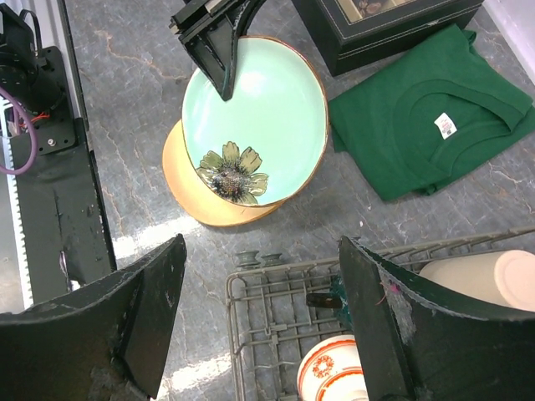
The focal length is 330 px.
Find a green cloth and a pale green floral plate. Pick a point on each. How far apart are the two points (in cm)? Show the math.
Green cloth: pixel (383, 120), depth ≈ 48.3 cm
Pale green floral plate: pixel (255, 145), depth ≈ 41.8 cm
Difference in the image plane ≈ 19.4 cm
Depth difference = 48.3 - 41.8 = 6.5 cm
Straight-line distance = sqrt(difference in the image plane^2 + depth difference^2) = sqrt(19.4^2 + 6.5^2) = 20.5 cm
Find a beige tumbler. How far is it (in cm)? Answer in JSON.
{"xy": [496, 277], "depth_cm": 30.8}
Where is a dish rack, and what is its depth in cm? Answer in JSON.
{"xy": [273, 329], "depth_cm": 42.7}
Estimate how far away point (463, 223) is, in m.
0.463
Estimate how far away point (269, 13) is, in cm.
57.3
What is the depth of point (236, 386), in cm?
37.4
